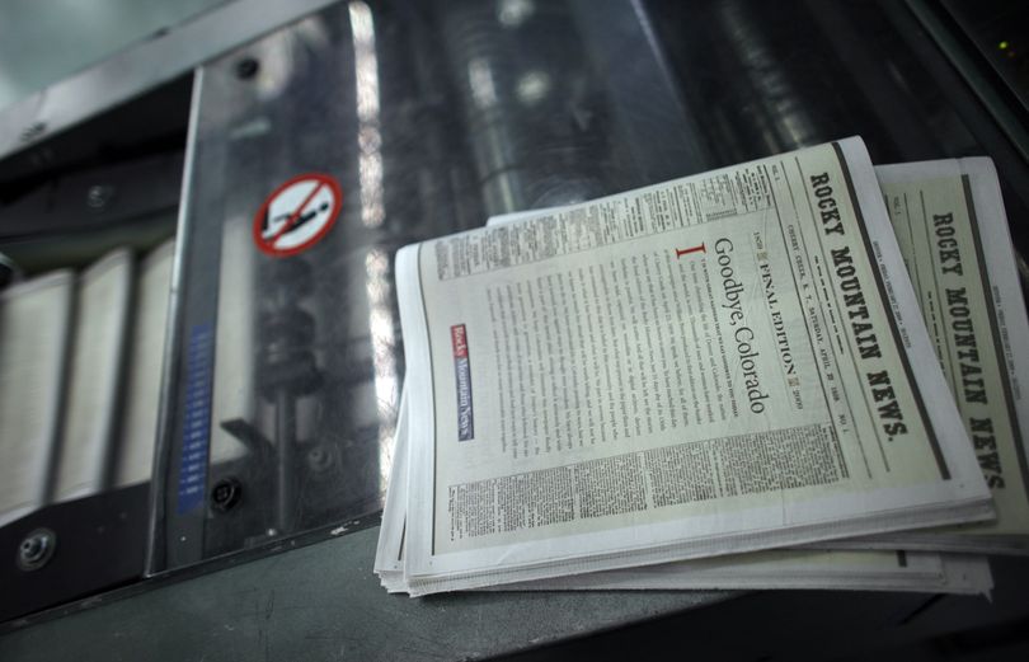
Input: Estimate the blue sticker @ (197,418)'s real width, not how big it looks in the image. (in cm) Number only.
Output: 1.8
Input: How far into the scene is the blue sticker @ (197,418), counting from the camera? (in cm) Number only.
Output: 57.6
